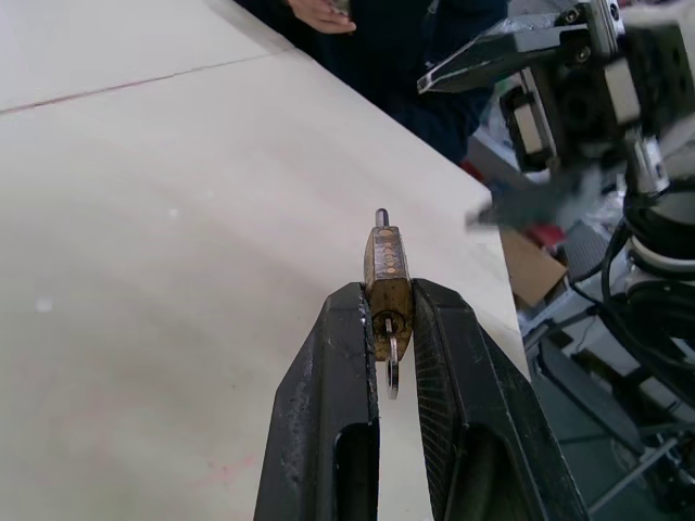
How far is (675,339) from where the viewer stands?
0.991 feet

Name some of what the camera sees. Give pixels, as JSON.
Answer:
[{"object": "small silvery ring", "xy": [392, 373]}]

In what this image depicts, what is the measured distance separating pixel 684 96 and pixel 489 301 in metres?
0.26

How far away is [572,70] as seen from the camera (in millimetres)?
156

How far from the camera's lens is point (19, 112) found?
0.746 feet

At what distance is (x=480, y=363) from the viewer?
0.220 ft

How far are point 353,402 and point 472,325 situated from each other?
1.04 inches

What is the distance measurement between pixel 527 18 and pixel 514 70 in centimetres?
2.0

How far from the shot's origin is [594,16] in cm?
14.8

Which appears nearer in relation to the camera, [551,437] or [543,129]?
[551,437]

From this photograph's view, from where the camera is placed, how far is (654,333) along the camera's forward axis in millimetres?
310

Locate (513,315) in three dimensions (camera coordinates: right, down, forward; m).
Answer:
(0.156, 0.050, 0.400)

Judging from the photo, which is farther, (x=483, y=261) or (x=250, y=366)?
(x=483, y=261)

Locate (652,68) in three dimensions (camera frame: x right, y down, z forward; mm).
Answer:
(104, -66, 144)

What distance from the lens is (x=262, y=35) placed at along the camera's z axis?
1.916ft

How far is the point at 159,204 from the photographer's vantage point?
23.8 centimetres

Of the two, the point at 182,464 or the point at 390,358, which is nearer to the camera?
the point at 390,358

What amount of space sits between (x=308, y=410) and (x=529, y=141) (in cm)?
15.7
